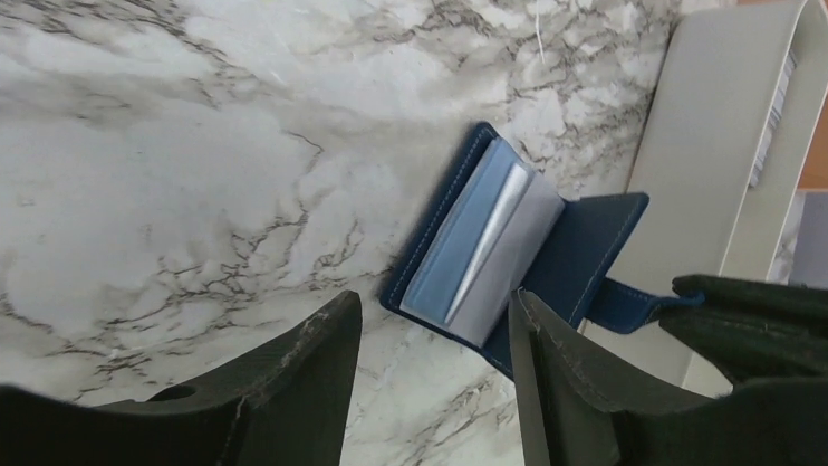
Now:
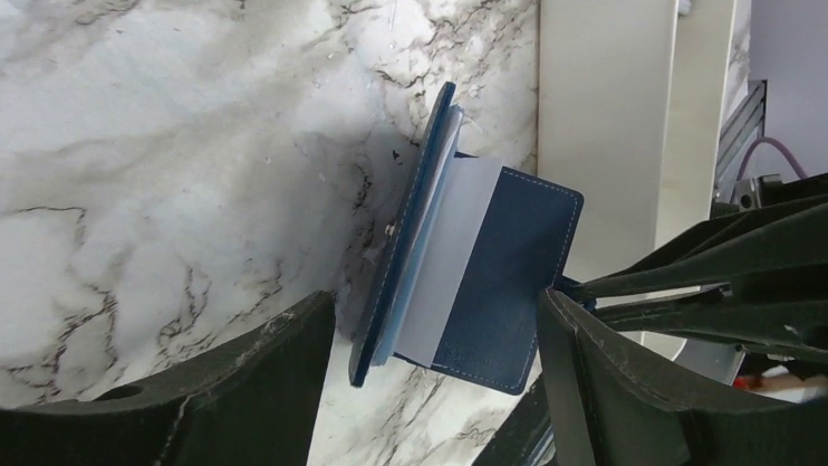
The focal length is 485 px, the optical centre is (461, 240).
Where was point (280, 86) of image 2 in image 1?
[460, 124]
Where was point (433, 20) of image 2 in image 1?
[566, 123]
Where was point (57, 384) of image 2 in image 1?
[248, 261]
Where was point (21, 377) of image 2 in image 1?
[235, 243]
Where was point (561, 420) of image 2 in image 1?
on the gripper
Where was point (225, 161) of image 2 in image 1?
[409, 158]
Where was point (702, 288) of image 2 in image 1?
moved
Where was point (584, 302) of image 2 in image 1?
moved
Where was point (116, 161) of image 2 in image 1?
[352, 127]
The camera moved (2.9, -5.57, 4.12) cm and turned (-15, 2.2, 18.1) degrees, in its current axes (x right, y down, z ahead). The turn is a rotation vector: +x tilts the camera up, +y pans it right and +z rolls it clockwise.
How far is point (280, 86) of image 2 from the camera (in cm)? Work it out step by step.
Same point in image 1: (460, 124)
Lens distortion: small
With the camera's turn undone = (460, 124) rotated by (15, -2.2, -18.1) degrees = (379, -11)
Disparity in x = 379 - 280 = 99 px
Pixels from centre = 379 - 461 = -82 px
Depth = (focal length · move right - pixels from centre · move ahead) / disparity = (485 · 2.9 - (-82) · 4.12) / 99 = (1406.5 - (-337.84)) / 99 = 1744.34 / 99 = 17.6 cm
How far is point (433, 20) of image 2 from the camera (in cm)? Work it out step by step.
Same point in image 1: (566, 123)
Lens distortion: small
With the camera's turn undone = (566, 123) rotated by (15, -2.2, -18.1) degrees = (490, -49)
Disparity in y = -49 - 20 = -69 px
Pixels from centre = -49 - 240 = -289 px
Depth = (focal length · move down - pixels from centre · move ahead) / disparity = (485 · (-5.57) - (-289) · 4.12) / (-69) = (-2701.45 - (-1190.68)) / (-69) = -1510.77 / (-69) = 21.9 cm
